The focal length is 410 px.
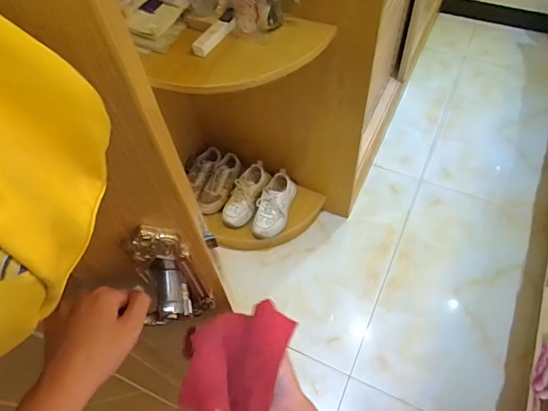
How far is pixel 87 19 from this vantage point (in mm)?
186

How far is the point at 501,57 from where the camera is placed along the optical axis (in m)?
1.75

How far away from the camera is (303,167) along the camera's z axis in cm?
132.9

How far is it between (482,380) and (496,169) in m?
0.74

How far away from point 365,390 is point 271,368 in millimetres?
908

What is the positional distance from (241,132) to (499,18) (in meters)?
1.31

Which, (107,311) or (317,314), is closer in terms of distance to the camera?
(107,311)

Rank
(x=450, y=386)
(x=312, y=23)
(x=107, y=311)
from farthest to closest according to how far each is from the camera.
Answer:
(x=450, y=386), (x=312, y=23), (x=107, y=311)

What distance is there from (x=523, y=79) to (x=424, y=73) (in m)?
0.39

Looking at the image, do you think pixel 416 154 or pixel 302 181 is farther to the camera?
pixel 416 154

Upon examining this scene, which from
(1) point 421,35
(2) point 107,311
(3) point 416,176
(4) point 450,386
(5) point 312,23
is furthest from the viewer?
(1) point 421,35

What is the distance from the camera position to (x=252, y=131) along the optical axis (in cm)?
131.4

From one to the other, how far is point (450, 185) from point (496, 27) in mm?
808

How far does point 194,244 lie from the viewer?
371mm

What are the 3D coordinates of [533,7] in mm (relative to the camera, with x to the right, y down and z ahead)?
(1074, -820, 1705)

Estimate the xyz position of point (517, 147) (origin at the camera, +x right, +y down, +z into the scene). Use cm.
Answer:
(88.9, -21.0, 150.3)

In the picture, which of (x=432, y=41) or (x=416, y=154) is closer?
(x=416, y=154)

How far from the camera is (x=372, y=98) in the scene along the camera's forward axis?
61.40 inches

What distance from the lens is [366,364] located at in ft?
4.07

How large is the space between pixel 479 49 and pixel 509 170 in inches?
24.02

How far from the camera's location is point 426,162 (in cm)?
153.8

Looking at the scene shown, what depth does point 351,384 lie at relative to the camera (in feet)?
3.94

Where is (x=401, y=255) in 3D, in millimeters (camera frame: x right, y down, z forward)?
(427, 168, 1383)
